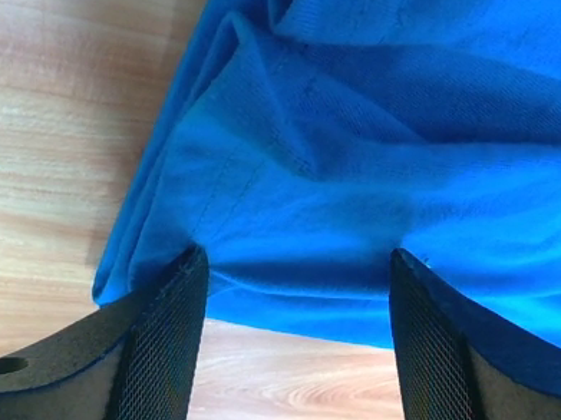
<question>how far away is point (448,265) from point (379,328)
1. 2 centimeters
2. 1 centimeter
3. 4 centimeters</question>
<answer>3. 4 centimeters</answer>
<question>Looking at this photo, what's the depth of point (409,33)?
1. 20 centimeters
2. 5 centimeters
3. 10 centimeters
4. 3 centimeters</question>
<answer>3. 10 centimeters</answer>
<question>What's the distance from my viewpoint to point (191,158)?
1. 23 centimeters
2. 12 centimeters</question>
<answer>2. 12 centimeters</answer>
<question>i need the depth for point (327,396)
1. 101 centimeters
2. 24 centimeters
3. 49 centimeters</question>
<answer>2. 24 centimeters</answer>
